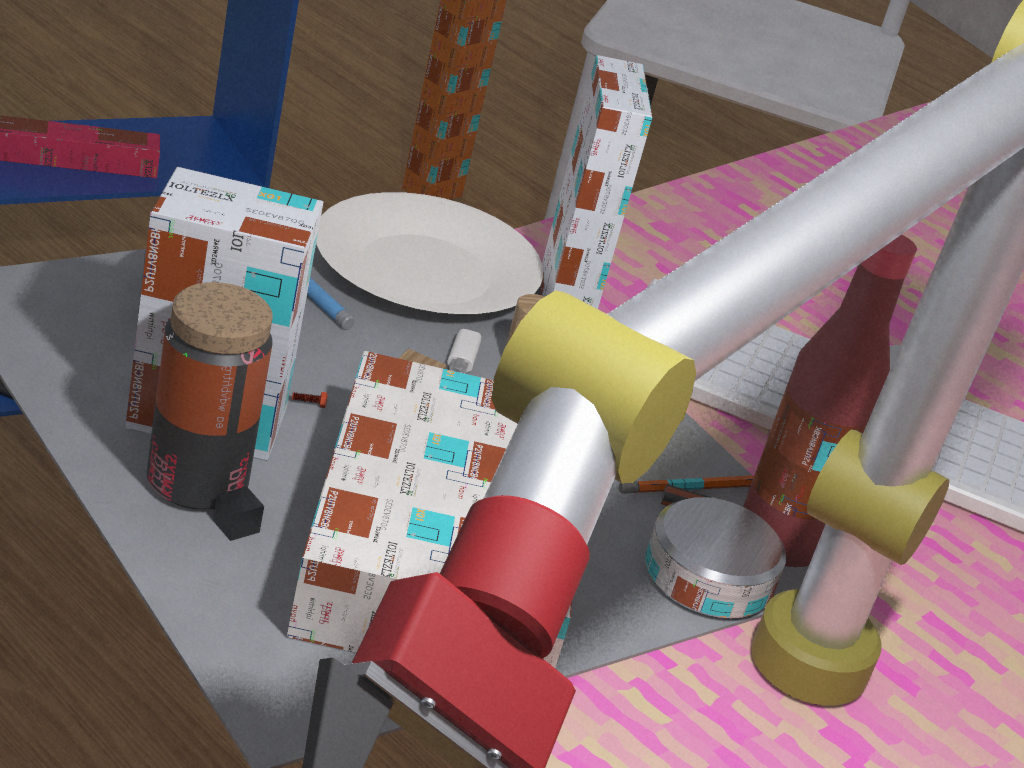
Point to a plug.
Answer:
(464,351)

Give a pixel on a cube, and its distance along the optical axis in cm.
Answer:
(238,513), 106.2 cm

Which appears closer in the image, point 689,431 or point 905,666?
point 905,666

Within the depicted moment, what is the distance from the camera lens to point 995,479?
1283mm

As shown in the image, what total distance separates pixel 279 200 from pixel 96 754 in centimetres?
93.9

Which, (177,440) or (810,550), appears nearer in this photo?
(177,440)

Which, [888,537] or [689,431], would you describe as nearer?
[888,537]

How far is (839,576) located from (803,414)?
125mm

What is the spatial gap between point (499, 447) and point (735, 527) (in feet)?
0.528

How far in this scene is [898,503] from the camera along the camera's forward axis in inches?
39.01

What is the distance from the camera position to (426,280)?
1.367m

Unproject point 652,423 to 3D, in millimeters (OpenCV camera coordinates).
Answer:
(55, 15, 696)

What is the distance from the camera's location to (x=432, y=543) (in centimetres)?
101.4

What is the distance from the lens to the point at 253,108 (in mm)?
2257

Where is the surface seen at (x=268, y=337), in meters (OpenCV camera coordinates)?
(-0.143, -0.027, 1.046)

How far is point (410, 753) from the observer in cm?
193.9

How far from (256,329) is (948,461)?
540 mm

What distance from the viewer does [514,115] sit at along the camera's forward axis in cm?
335.0

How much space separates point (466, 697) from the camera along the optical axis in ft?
2.039
